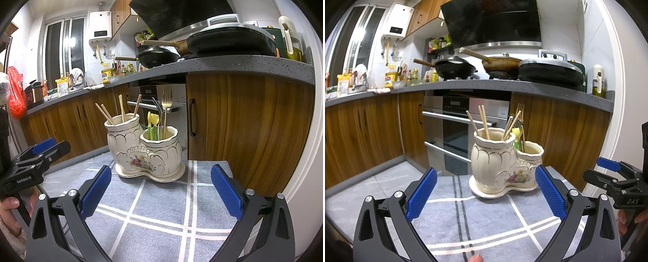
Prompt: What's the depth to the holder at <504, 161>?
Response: Roughly 8.9 inches.

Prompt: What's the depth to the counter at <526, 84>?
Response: Roughly 16.6 inches.

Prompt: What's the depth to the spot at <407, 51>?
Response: Roughly 43.8 inches.

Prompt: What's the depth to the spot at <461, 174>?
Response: Roughly 29.2 inches.

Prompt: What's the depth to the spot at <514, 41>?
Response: Roughly 32.3 inches.

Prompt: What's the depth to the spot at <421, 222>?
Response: Roughly 6.8 inches.

